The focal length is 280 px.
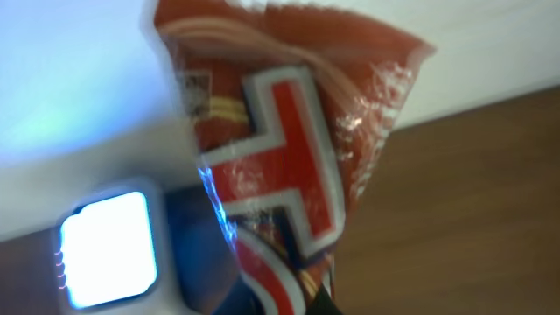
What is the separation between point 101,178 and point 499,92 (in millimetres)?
426

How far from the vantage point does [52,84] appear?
7.55 inches

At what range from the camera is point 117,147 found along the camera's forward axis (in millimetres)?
261

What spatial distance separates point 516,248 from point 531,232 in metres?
0.019

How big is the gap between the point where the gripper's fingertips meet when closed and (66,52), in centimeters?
18.2

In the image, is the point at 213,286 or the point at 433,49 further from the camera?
the point at 213,286

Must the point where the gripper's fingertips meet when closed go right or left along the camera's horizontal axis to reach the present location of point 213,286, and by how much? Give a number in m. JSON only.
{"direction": "left", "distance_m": 0.058}

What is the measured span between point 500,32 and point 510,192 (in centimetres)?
13.4

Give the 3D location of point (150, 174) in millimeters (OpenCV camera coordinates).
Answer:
(-138, 20, 310)

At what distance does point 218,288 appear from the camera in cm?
25.6

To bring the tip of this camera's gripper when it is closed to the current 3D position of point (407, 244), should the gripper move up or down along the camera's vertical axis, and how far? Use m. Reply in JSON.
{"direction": "down", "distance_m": 0.042}

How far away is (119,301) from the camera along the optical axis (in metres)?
0.220

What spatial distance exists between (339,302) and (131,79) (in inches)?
9.46

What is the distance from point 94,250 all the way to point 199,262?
87mm

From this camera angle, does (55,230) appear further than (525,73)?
Yes

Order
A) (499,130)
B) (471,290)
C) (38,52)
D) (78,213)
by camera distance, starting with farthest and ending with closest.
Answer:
(499,130) > (78,213) > (471,290) > (38,52)

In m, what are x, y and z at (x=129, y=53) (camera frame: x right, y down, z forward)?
(-0.096, -0.067, 0.183)

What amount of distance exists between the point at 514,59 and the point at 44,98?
38.7 cm

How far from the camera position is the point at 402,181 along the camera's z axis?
0.272 meters

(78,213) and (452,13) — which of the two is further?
(78,213)

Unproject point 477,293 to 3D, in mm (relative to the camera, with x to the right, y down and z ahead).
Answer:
(155, 106, 218)

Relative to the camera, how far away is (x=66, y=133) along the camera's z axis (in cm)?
23.4

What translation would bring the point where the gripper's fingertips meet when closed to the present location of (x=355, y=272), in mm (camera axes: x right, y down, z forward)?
(68, 66, 152)

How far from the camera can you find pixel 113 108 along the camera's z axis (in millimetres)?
220

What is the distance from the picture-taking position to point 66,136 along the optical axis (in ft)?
0.777

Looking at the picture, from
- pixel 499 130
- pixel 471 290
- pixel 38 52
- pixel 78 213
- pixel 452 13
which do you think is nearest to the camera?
pixel 38 52

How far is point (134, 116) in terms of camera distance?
0.231 meters
